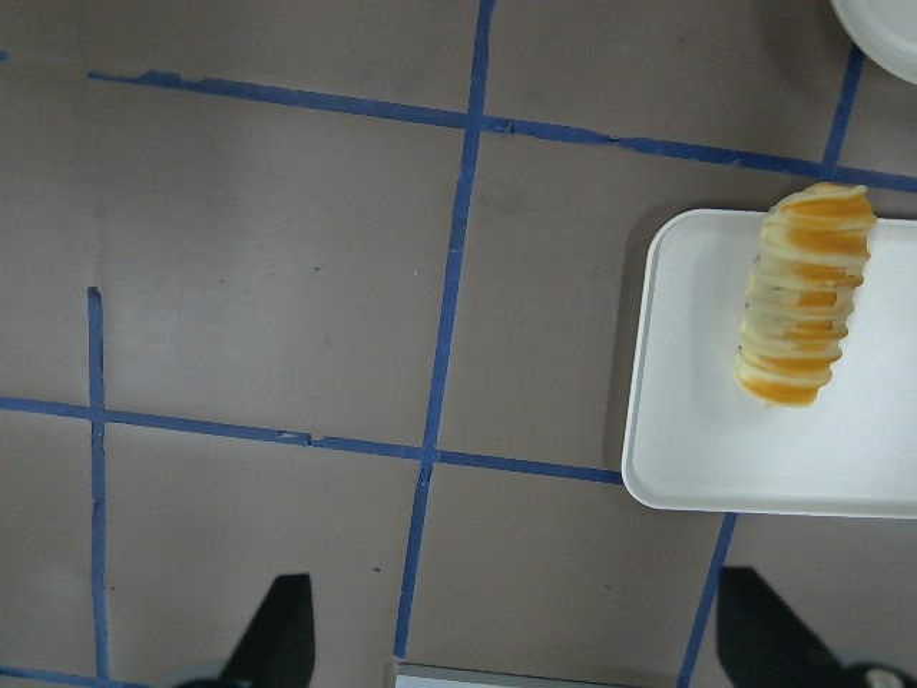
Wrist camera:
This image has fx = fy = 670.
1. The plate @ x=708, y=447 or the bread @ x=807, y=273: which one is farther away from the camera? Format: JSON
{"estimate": "plate"}
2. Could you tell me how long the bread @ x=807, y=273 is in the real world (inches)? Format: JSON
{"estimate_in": 5.7}
